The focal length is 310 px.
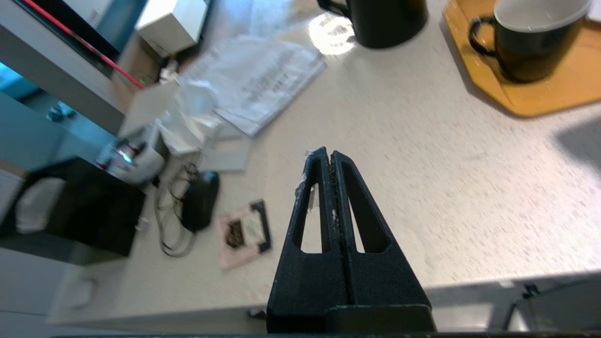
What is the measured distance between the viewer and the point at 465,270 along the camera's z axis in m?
0.338

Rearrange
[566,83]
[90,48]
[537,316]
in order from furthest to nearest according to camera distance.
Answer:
[90,48]
[537,316]
[566,83]

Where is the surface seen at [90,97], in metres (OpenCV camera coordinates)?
(-1.599, -0.564, 2.294)

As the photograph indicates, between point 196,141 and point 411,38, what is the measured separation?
46.1 cm

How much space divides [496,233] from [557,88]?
0.219 meters

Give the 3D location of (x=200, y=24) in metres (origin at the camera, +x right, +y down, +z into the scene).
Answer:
(-0.823, -1.229, 2.506)

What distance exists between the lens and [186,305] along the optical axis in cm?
47.0

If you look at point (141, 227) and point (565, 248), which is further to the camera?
point (141, 227)

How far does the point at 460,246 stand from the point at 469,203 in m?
0.056

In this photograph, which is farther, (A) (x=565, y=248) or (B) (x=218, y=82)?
(B) (x=218, y=82)

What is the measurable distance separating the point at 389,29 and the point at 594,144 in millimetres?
335

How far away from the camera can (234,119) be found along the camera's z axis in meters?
0.625

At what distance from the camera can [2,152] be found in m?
2.464

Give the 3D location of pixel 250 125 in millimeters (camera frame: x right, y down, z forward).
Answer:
(-96, -90, 592)

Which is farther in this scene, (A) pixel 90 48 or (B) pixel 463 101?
(A) pixel 90 48

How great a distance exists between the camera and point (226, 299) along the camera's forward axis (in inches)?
17.56

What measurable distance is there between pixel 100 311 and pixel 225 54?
0.620 metres

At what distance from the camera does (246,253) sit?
463 mm

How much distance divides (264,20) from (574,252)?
2.512 m

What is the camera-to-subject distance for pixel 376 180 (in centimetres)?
43.6

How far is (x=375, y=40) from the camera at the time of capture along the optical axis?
551mm

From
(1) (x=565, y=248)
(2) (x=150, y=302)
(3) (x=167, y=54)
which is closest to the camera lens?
(1) (x=565, y=248)

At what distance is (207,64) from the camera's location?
31.14 inches
